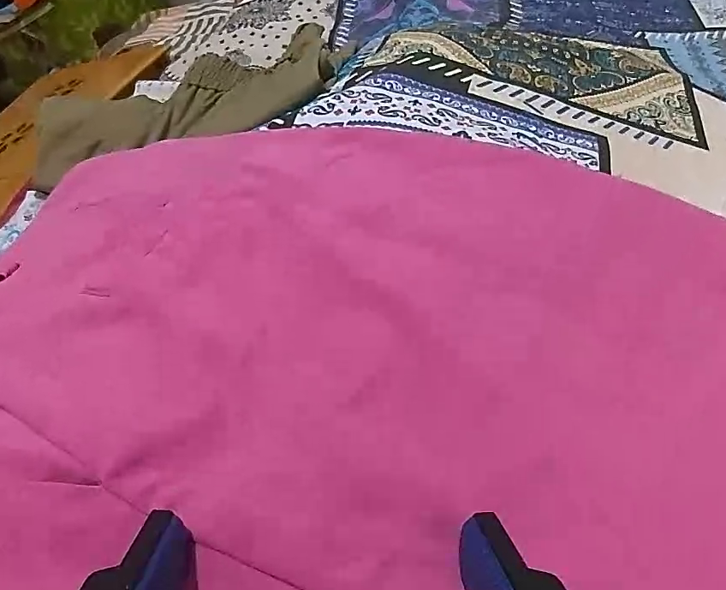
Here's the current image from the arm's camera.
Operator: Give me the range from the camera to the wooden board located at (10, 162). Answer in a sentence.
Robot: Seen from the camera, the wooden board located at (10, 162) lies at a depth of 23.2 inches.
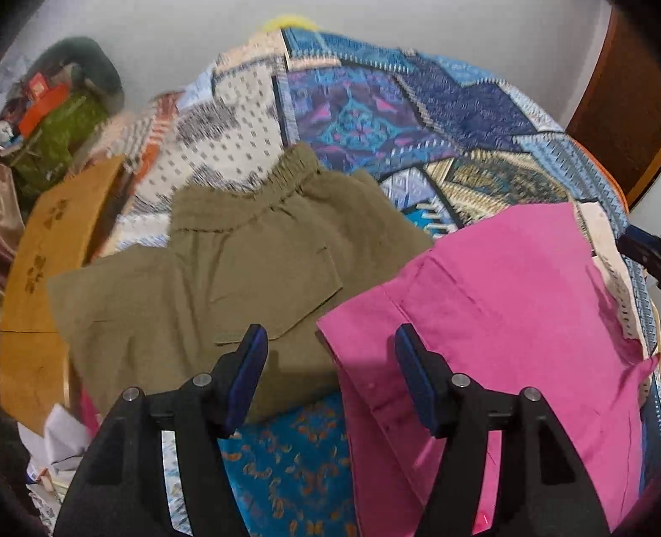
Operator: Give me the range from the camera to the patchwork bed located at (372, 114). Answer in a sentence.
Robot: Seen from the camera, the patchwork bed located at (372, 114) lies at a depth of 12.1 inches.
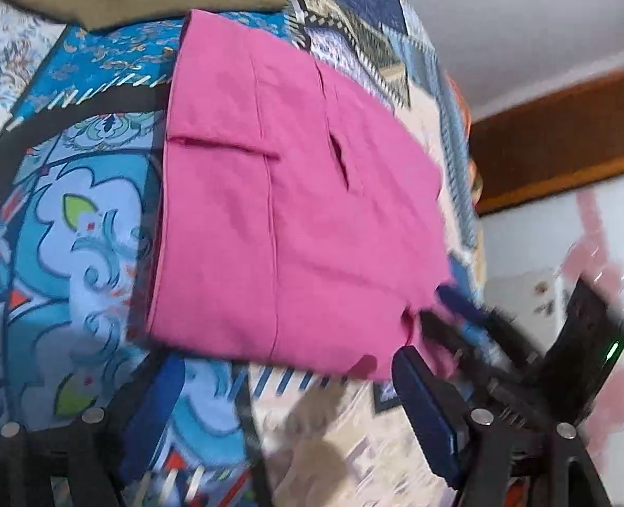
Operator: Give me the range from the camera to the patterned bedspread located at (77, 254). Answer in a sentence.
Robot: Seen from the camera, the patterned bedspread located at (77, 254) lies at a depth of 3.9 inches.
